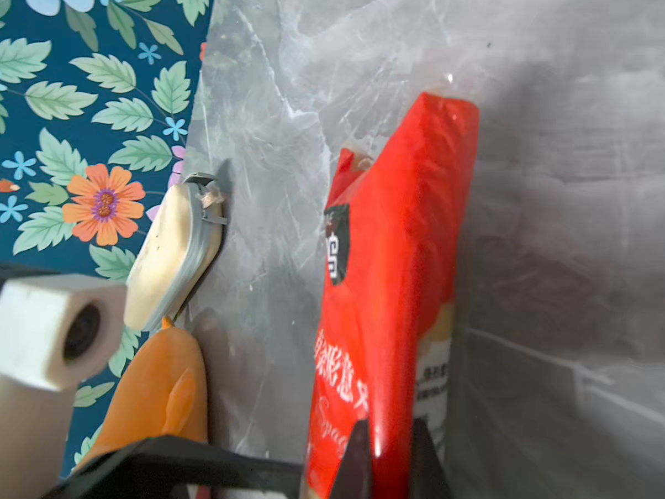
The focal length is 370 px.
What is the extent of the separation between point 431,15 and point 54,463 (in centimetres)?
22.7

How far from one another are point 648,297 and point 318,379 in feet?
0.307

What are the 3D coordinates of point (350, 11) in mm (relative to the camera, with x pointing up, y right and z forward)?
(140, 12, 225)

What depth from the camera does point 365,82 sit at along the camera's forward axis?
200mm

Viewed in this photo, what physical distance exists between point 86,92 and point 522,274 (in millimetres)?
619

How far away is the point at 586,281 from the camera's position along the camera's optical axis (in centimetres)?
9.7

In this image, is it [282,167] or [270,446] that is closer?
[270,446]

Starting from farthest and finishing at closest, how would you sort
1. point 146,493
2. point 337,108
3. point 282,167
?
point 282,167 → point 337,108 → point 146,493

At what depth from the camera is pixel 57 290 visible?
0.433 ft

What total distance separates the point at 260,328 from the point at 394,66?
17.7 centimetres

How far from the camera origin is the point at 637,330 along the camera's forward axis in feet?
0.280

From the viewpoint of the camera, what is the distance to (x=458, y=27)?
14.7cm

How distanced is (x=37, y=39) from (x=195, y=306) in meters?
0.404

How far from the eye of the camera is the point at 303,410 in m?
0.207

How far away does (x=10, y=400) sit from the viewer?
0.134 meters

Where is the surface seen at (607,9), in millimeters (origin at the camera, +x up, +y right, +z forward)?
(69, 84, 98)

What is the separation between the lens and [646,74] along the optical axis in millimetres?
88

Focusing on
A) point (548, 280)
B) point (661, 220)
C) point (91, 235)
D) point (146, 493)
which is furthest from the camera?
point (91, 235)

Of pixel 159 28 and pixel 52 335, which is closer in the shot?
pixel 52 335

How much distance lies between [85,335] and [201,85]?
454mm

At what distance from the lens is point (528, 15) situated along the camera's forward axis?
0.394 feet

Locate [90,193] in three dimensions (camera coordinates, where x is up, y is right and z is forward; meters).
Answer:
(0.075, -0.326, 0.561)

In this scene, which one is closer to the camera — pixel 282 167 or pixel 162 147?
pixel 282 167
